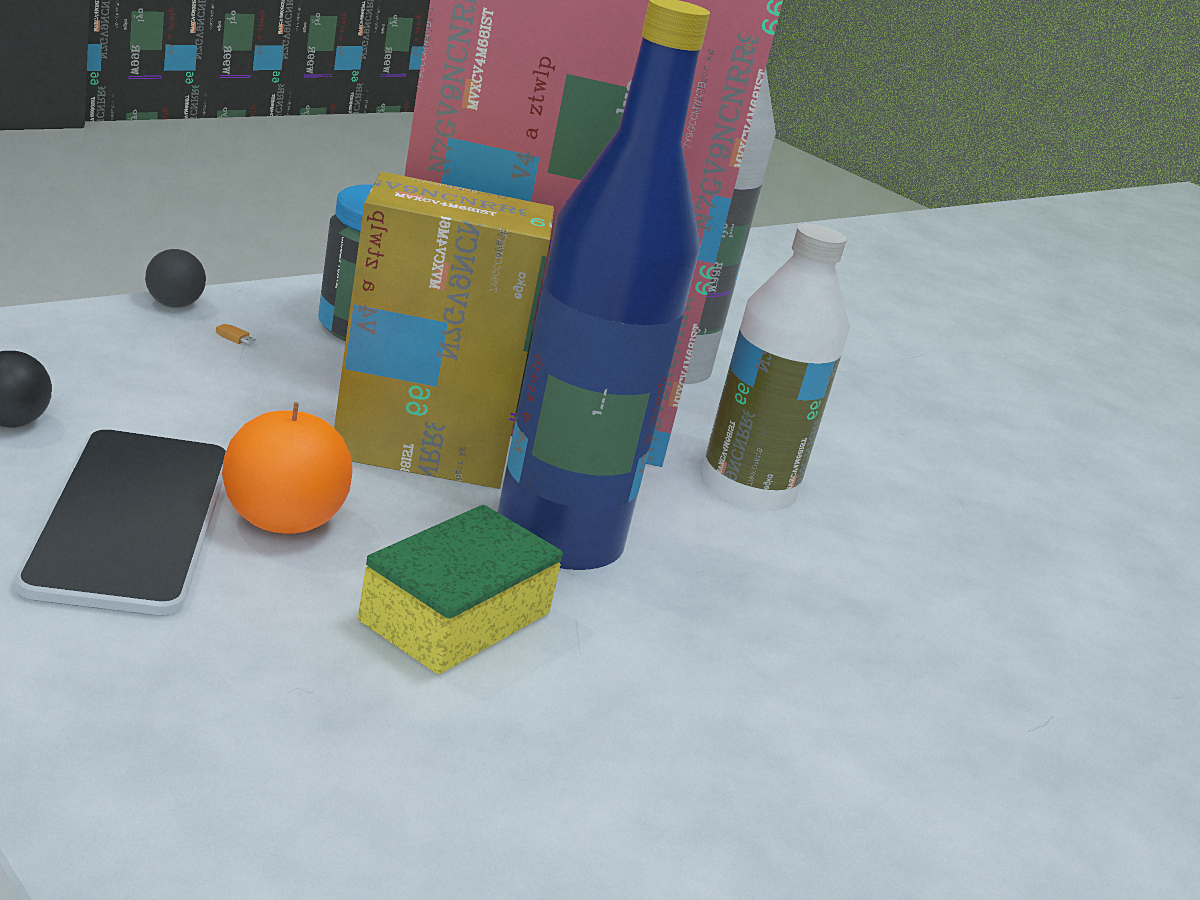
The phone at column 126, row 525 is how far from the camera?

Around 72.6 cm.

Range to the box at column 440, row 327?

Around 80.4 cm.

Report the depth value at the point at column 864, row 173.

Around 444.9 cm.

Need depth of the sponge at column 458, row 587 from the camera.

Around 68.2 cm.

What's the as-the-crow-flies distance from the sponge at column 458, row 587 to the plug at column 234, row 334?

Around 35.0 cm.

